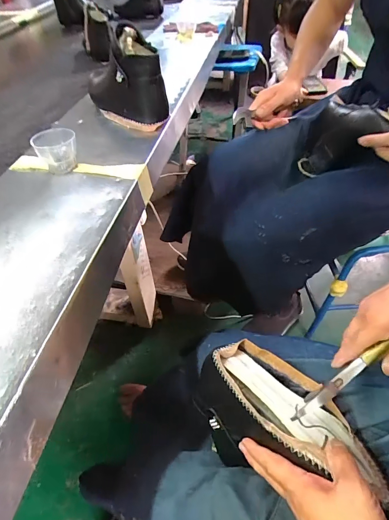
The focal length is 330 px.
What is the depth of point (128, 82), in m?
0.583
